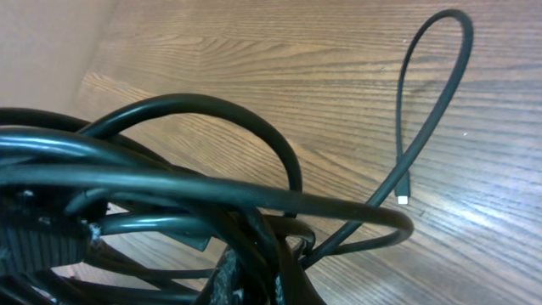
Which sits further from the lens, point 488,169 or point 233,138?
Point 233,138.
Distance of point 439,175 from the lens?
22.8 centimetres.
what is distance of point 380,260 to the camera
23.5 centimetres.
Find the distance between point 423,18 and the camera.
27.1 centimetres.
